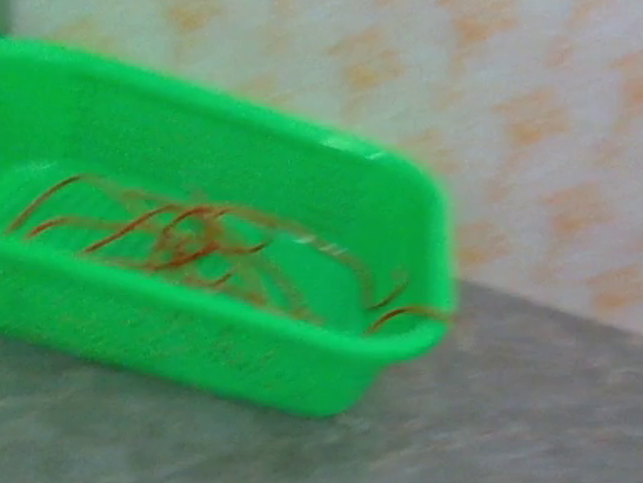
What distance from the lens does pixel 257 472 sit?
0.371 meters

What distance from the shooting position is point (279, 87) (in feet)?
1.808

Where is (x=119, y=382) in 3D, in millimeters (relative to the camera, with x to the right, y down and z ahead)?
(-121, 85, 404)

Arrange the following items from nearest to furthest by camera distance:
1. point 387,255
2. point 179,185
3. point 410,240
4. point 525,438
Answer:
point 525,438 < point 410,240 < point 387,255 < point 179,185

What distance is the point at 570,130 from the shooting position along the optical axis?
0.526m

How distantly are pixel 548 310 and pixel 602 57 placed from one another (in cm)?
22.9

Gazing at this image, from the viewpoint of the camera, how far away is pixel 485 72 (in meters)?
0.517

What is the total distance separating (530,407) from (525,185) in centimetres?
19.2

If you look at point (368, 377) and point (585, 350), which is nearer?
point (368, 377)

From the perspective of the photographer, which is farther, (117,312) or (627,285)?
(627,285)

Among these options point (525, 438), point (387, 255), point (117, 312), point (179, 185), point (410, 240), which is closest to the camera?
point (117, 312)

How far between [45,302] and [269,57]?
0.270 meters

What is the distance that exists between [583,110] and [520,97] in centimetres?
5.3

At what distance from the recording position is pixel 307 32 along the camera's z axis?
526 millimetres

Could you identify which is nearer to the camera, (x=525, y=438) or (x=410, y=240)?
(x=525, y=438)

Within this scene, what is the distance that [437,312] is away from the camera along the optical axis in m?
0.375

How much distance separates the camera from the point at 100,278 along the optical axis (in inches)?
13.12

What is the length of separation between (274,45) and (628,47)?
0.274m

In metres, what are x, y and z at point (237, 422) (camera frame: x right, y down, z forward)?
(-0.051, 0.110, 0.399)

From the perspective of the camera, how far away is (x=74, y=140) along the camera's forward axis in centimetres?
57.0

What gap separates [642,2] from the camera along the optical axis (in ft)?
1.550

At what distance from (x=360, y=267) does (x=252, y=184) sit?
0.115m

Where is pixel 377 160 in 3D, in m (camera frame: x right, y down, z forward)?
(0.047, -0.066, 0.546)
